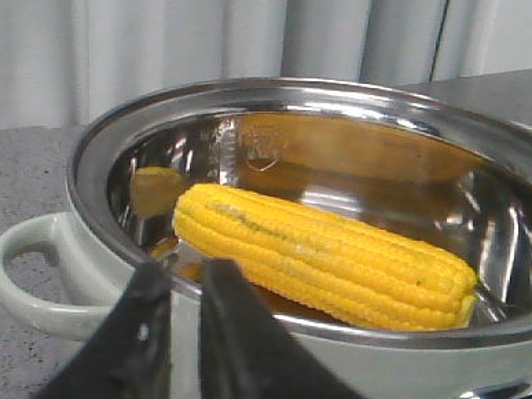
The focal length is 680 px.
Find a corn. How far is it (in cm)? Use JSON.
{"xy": [355, 271], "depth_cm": 31.3}
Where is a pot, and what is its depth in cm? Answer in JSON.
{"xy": [472, 183], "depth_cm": 36.4}
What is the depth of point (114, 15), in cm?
65.7
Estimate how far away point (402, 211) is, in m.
0.394
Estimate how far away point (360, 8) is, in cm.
77.8
